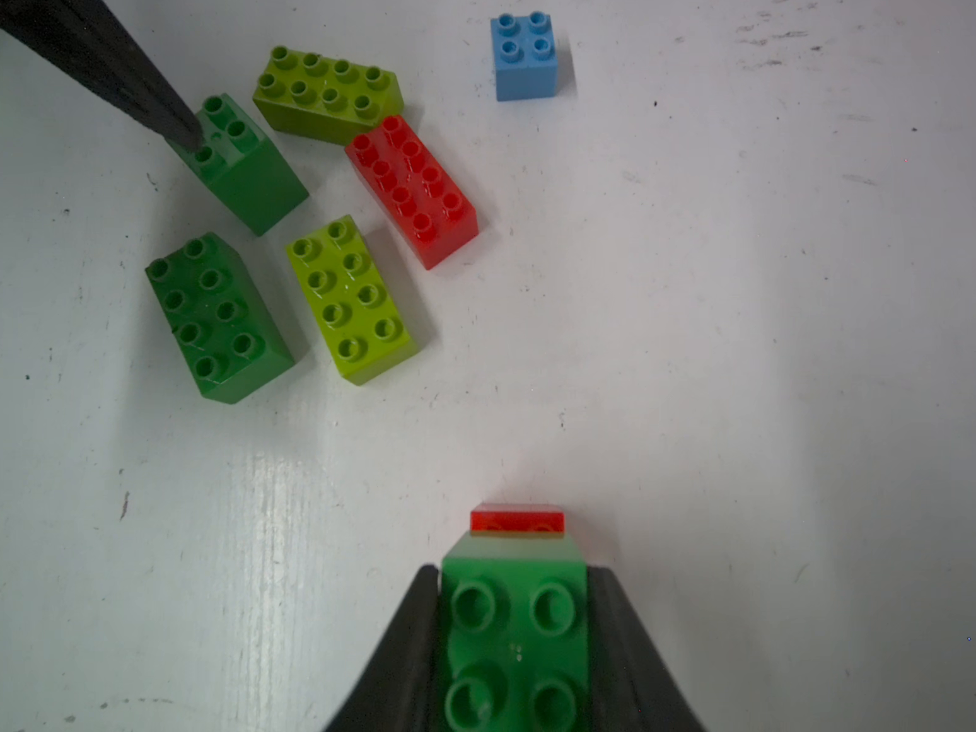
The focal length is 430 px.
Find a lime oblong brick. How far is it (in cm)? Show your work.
Location: (350, 299)
Opposite edges: (315, 318), (385, 284)
Size in pixels = sqrt((385 - 315)^2 + (318 - 284)^2) = 78 px
True size ≈ 3.1 cm
Depth = focal length * true size / size in pixels = 430 * 3.1 / 78 = 17.1 cm
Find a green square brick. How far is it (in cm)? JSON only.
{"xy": [514, 644], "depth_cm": 8.3}
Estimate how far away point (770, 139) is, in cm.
22.8
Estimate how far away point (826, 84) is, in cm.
23.8
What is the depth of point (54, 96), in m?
0.227
